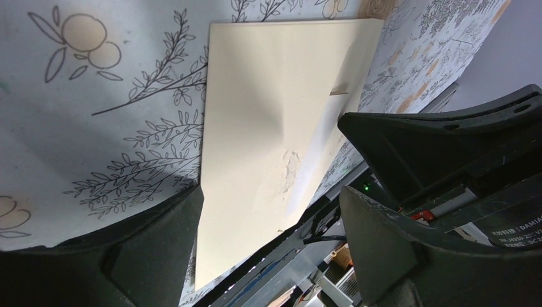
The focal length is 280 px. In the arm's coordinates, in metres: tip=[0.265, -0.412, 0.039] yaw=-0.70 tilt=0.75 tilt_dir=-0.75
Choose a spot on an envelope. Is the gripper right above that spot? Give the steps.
Envelope: pixel (268, 121)
Spot straight below the gripper: (238, 162)
Error right in the image ≈ 0.023 m
Error up in the image ≈ 0.018 m
Image right, in the arm's axes = (cos(yaw), sin(yaw)) = (cos(-0.70), sin(-0.70)) = (0.765, -0.644)
Image up, in the arm's axes = (-sin(yaw), cos(yaw)) = (0.644, 0.765)
Move = error right · image right + error up · image up = 0.023 · (0.765, -0.644) + 0.018 · (0.644, 0.765) = (0.029, -0.001) m
New position = tip + move = (0.265, -0.412) + (0.029, -0.001) = (0.294, -0.413) m
Length of the move = √(0.029² + (-0.001)²) = 0.029 m
Lined up (within 0.02 m)? 0.029 ≥ 0.02, so no
